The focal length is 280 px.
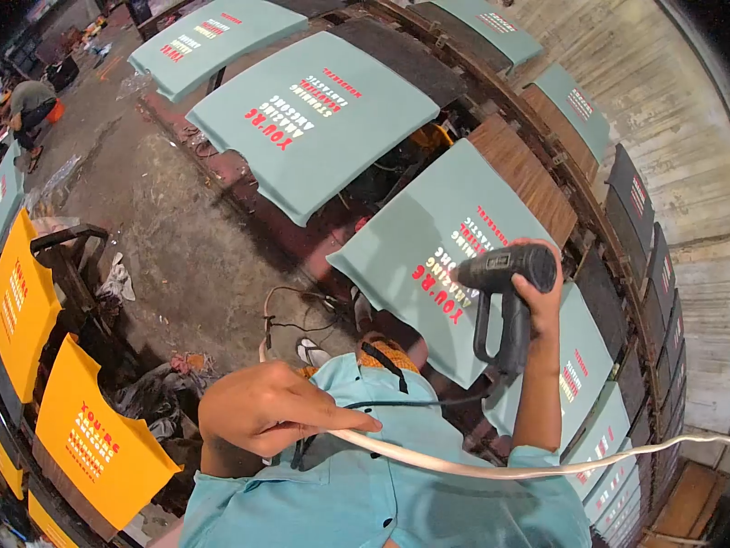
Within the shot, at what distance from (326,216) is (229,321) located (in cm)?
74.5

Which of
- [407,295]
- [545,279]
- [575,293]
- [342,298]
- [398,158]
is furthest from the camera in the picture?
[342,298]

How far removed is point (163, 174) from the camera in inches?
51.17

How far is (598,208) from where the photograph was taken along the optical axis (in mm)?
686

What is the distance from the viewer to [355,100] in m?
0.550

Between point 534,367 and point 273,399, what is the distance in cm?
36.0

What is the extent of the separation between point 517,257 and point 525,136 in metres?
0.606

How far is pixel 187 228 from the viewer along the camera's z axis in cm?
129.6

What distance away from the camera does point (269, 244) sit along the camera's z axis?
138.4 centimetres

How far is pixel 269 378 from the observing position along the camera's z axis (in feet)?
0.584

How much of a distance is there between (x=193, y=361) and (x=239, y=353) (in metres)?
0.270

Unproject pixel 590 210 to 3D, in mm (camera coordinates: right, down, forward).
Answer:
(726, -219, 675)

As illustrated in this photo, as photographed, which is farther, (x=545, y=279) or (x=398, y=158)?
(x=398, y=158)

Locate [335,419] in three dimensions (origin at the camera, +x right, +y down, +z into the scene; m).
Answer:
(-0.019, 0.096, 0.167)

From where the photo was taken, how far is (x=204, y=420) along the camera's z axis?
0.624ft

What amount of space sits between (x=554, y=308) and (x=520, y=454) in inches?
8.38

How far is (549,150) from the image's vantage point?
65.1cm

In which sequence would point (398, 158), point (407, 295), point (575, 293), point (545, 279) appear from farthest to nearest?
point (398, 158) > point (575, 293) > point (407, 295) > point (545, 279)

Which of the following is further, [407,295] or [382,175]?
[382,175]

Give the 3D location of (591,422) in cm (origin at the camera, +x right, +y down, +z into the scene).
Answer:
(80.0, 49.2, 63.1)

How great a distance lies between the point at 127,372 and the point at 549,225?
5.423 feet

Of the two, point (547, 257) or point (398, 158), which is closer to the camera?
point (547, 257)

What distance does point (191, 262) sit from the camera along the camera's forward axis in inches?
51.01
